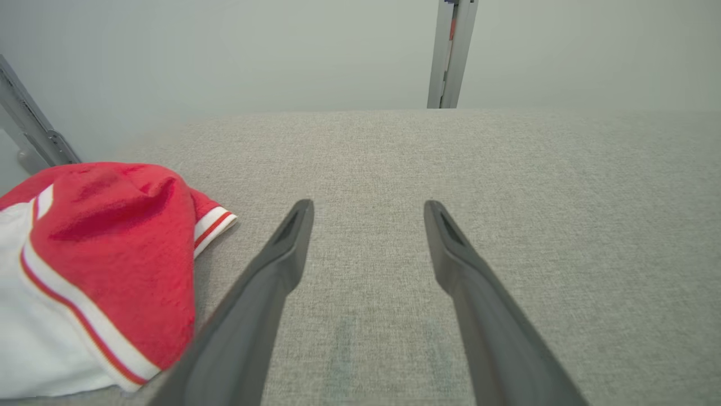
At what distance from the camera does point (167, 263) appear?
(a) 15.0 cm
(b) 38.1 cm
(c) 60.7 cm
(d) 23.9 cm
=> (a) 15.0 cm
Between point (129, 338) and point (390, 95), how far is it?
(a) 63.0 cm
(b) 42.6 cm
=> (a) 63.0 cm
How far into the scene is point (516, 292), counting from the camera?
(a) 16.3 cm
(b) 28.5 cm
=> (a) 16.3 cm
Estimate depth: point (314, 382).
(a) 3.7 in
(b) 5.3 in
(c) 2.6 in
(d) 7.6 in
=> (b) 5.3 in
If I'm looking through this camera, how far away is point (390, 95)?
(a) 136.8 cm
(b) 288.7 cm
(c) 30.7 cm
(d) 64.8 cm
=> (d) 64.8 cm
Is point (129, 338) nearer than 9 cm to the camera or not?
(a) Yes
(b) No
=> (b) No
